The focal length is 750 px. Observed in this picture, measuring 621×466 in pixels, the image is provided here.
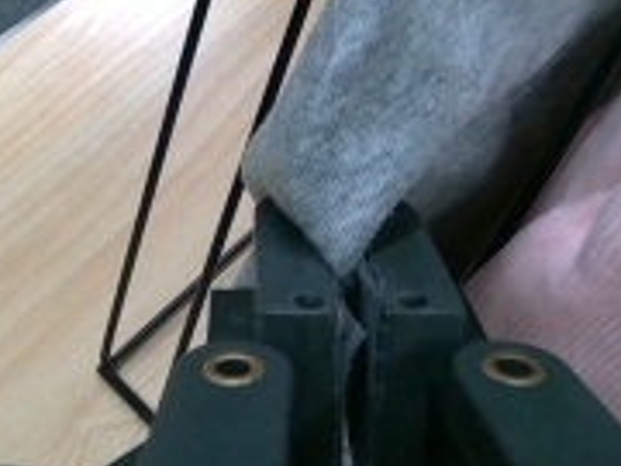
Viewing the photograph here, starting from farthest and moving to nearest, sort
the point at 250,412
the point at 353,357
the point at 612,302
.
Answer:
the point at 612,302
the point at 353,357
the point at 250,412

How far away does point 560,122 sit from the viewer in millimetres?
131

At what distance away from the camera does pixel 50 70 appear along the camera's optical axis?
13.53 inches

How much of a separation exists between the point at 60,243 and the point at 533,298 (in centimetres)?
21.3

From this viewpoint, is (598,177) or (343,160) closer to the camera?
(343,160)

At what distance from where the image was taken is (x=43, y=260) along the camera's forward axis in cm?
29.0

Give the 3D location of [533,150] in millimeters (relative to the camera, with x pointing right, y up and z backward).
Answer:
(40, 15, -137)

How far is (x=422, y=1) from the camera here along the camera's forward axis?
0.087 m

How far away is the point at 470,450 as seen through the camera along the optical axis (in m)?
0.068

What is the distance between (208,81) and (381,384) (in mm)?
278

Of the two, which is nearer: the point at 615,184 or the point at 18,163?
the point at 615,184

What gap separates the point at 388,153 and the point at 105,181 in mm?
239

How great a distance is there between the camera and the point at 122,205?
304 mm

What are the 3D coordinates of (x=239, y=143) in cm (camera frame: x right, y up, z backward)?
(-3.1, 3.9, -32.2)

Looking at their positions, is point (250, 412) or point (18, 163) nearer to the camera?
point (250, 412)

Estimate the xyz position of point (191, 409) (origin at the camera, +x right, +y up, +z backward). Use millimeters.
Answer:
(-11, -15, -66)

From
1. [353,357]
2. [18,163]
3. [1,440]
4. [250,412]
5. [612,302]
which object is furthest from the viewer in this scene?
[18,163]

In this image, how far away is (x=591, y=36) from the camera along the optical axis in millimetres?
115

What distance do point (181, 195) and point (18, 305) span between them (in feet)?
0.254

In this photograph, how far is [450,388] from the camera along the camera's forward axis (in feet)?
0.240

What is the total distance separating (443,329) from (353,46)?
0.034 m

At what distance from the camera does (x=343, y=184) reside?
94 millimetres
